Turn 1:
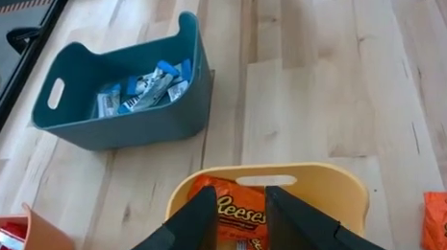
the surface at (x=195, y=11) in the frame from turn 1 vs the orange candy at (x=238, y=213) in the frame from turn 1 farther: surface at (x=195, y=11) in the frame from turn 1
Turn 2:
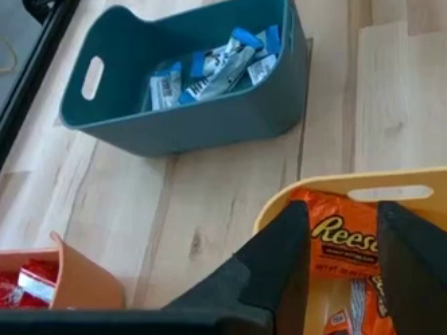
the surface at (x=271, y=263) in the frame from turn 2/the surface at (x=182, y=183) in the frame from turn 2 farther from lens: surface at (x=182, y=183) in the frame from turn 2
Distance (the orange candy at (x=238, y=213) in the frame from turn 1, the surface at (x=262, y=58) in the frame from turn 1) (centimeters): 22.8
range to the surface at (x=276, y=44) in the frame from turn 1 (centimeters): 41.1
